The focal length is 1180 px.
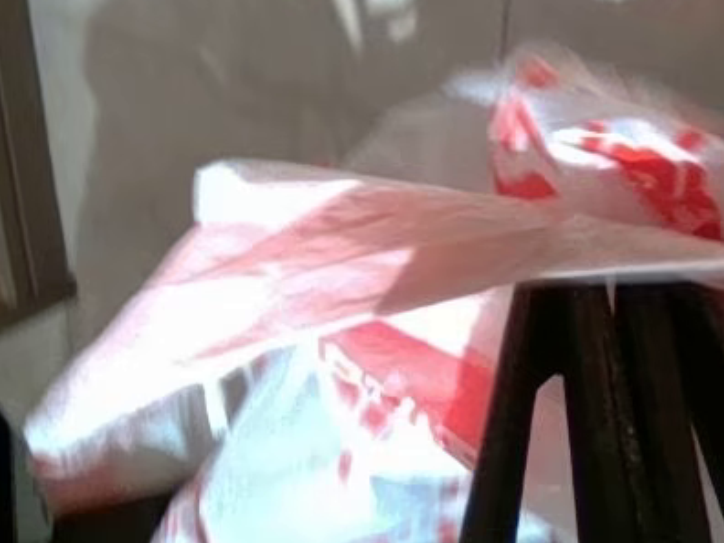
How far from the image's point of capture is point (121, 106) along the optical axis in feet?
2.178

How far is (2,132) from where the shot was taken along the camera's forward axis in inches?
27.43

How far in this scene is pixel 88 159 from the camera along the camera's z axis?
2.311 ft

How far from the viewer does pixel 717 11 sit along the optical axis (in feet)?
1.344

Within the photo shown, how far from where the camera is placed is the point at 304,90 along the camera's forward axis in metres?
0.568

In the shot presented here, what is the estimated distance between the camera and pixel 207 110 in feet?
2.029

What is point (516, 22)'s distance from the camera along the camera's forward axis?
0.475 metres

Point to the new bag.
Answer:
[372,249]

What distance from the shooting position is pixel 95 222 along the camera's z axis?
73.0 centimetres
